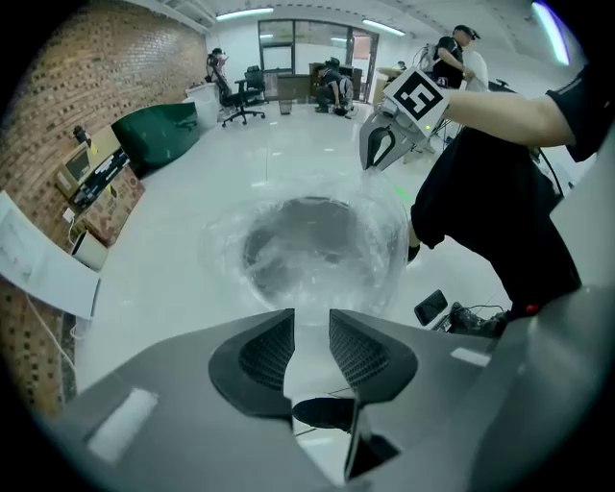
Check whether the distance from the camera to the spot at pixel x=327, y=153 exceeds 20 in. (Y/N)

Y

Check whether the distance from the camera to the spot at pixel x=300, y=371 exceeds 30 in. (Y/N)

N

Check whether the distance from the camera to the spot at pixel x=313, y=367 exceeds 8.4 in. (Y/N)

Y

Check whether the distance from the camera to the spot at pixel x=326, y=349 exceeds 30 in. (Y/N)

N

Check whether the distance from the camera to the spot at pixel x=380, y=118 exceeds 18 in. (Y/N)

N

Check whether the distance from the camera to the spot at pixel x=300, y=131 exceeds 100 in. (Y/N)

N

